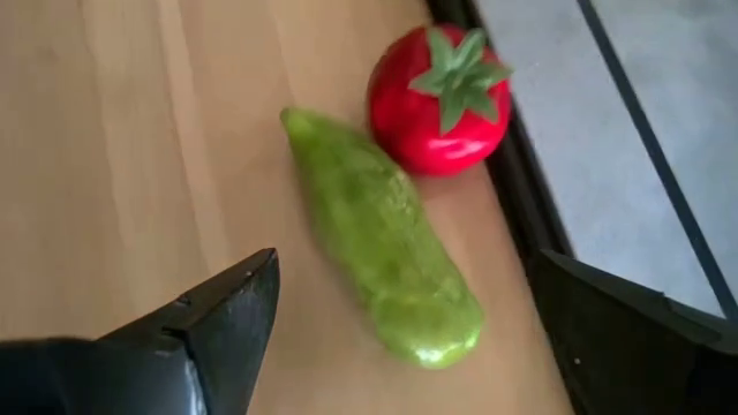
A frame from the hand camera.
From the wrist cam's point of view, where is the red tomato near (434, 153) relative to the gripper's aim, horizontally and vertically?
right 0.018 metres and up 0.020 metres
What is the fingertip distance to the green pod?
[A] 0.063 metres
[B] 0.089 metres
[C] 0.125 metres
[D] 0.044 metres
[D]
